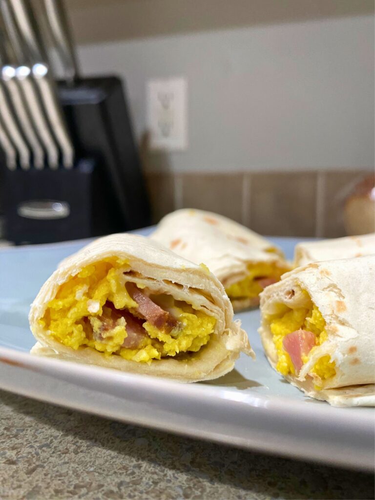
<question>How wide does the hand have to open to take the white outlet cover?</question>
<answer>63 mm</answer>
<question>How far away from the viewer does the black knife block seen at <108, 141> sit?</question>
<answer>1003 mm</answer>
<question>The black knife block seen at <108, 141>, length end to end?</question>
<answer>220 mm</answer>
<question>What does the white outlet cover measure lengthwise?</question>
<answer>116 mm</answer>
